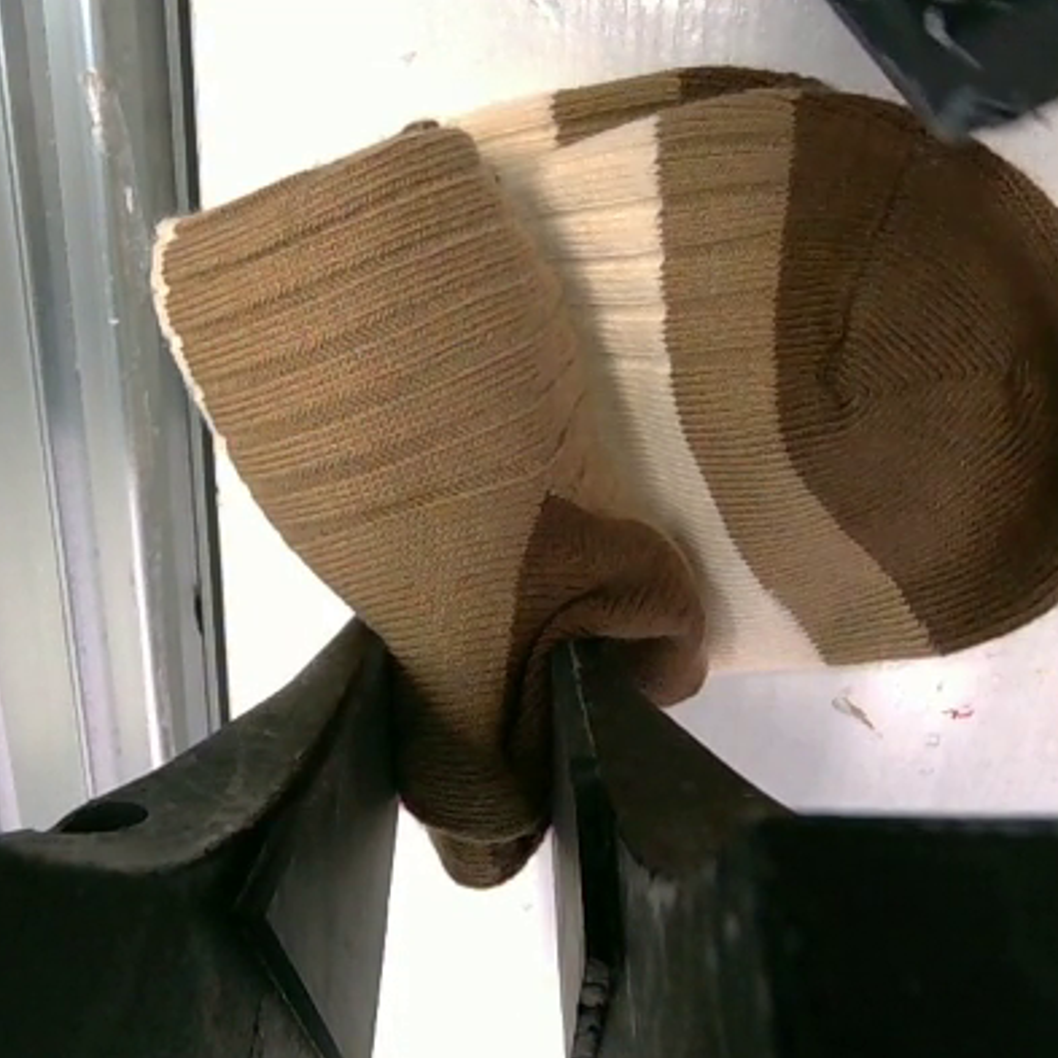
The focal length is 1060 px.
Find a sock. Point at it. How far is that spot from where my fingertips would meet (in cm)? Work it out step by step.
Where the fingertips would meet: at (479, 624), depth: about 14.9 cm
Sock: at (367, 321), depth: about 11.6 cm
Ahead = object depth - fingertip depth = 11.6 - 14.9 = -3.3 cm
Right of the fingertips: about -1.1 cm
Down from the fingertips: about -3.7 cm
Straight-line distance = sqrt(ahead^2 + right^2 + down^2) = sqrt((-3.3)^2 + (-1.1)^2 + (-3.7)^2) = 5.1 cm
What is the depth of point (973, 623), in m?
0.128
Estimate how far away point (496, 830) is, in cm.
12.4
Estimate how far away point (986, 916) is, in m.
0.032
